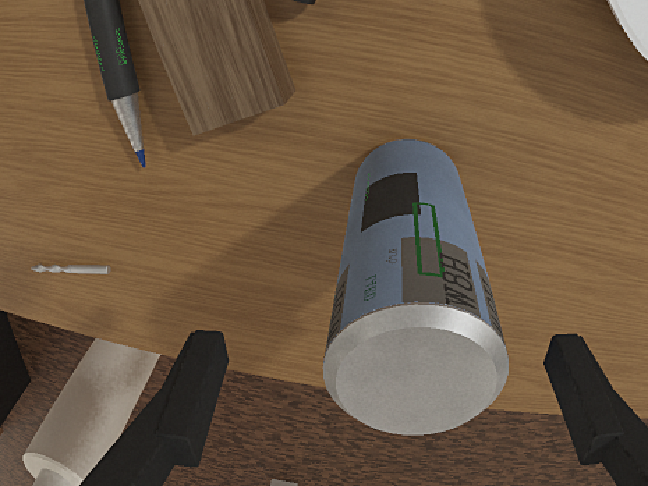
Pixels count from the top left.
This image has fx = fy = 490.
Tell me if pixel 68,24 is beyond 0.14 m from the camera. Yep.
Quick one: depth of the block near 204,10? 18.4 cm.
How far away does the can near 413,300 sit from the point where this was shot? 12.1 cm.
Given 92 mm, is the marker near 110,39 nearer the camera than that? Nope.
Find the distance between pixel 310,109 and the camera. 22.9 cm.
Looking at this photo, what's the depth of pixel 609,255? 24.7 cm.
